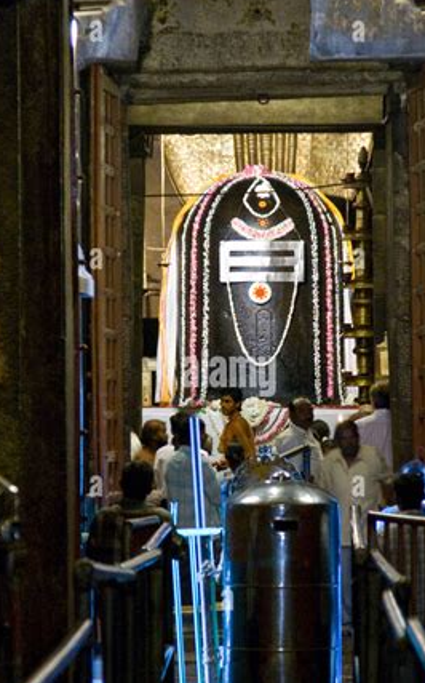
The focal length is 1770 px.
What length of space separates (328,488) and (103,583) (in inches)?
325

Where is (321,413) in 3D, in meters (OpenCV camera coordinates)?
(1.22, 0.80, 19.77)

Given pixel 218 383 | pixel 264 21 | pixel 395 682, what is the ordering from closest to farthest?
pixel 395 682 < pixel 264 21 < pixel 218 383

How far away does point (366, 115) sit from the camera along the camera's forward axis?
657 inches

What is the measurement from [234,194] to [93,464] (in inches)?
290

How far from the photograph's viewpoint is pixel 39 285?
8.06 meters

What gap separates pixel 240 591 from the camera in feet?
33.6

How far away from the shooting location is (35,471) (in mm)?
7979

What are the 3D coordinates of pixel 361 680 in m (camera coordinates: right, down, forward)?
(0.58, 1.30, 6.78)

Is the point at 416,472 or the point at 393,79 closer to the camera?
the point at 416,472

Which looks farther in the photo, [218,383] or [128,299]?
[218,383]

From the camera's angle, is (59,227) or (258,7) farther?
(258,7)

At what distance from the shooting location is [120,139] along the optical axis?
15.3 meters

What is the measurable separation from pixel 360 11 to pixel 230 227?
658 cm

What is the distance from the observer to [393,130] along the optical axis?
16.1 meters

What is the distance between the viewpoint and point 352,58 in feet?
46.0

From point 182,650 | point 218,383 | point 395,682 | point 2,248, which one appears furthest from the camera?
point 218,383

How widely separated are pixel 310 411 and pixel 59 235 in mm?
7103

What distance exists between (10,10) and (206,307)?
1276 centimetres

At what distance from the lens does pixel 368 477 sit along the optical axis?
1312cm

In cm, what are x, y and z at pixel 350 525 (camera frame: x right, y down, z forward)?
(101, 134, 1285)

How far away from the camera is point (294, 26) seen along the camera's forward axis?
49.1 ft

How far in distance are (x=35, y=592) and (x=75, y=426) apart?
0.92 meters
